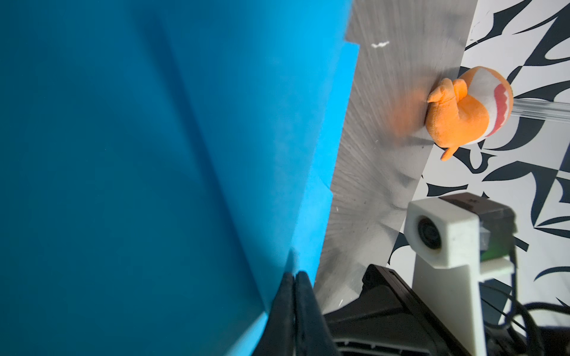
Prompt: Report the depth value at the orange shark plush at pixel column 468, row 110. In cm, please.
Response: Approximately 29.8 centimeters.

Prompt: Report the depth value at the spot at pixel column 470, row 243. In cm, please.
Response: Approximately 10.6 centimeters.

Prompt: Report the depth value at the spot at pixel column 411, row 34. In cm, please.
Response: Approximately 13.0 centimeters.

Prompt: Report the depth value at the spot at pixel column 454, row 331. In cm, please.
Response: Approximately 12.1 centimeters.

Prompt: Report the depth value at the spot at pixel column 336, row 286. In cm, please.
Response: Approximately 18.8 centimeters.

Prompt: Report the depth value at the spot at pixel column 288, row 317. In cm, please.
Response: Approximately 6.6 centimeters.

